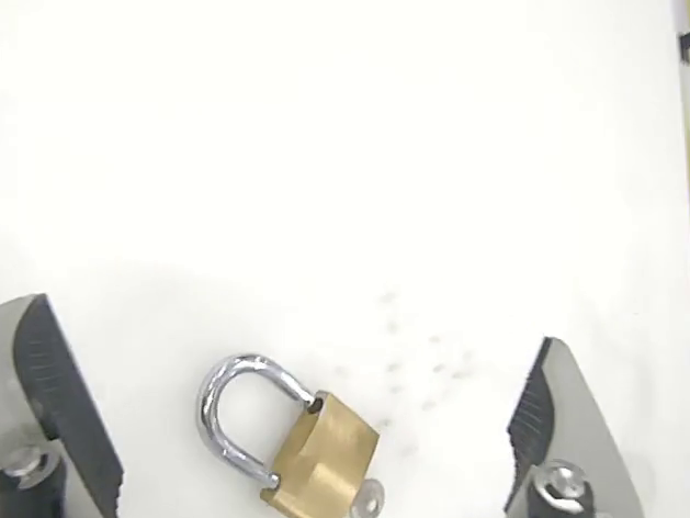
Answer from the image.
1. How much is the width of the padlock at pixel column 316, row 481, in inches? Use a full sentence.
The true width of the padlock at pixel column 316, row 481 is 1.6 inches.
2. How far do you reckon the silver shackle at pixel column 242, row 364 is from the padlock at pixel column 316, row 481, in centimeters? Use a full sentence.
distance from the silver shackle at pixel column 242, row 364 to the padlock at pixel column 316, row 481 is roughly 4.8 centimeters
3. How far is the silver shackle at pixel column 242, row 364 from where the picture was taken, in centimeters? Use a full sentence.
The silver shackle at pixel column 242, row 364 lies at roughly 17.9 centimeters from the camera.
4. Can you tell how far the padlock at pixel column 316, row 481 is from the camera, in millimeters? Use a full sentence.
The depth of the padlock at pixel column 316, row 481 is 183 millimeters.
